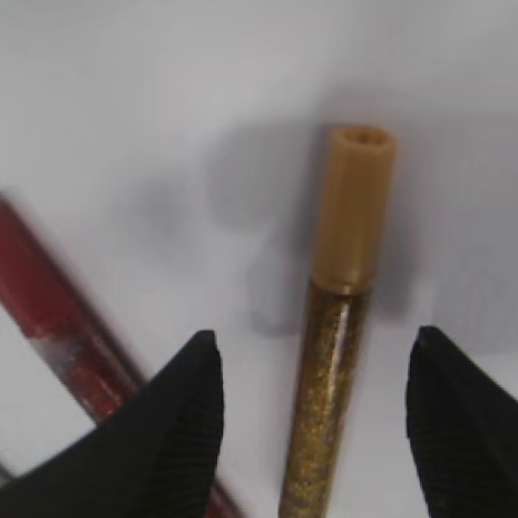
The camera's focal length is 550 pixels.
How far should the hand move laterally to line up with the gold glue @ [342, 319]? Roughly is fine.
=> Right by 7 mm.
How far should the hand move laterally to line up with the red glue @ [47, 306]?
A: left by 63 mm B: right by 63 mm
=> A
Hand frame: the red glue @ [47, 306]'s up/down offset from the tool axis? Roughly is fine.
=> Up by 2 mm.
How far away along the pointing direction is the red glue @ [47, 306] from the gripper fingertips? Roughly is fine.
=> 15 mm.
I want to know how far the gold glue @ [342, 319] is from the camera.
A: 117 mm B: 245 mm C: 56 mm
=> A
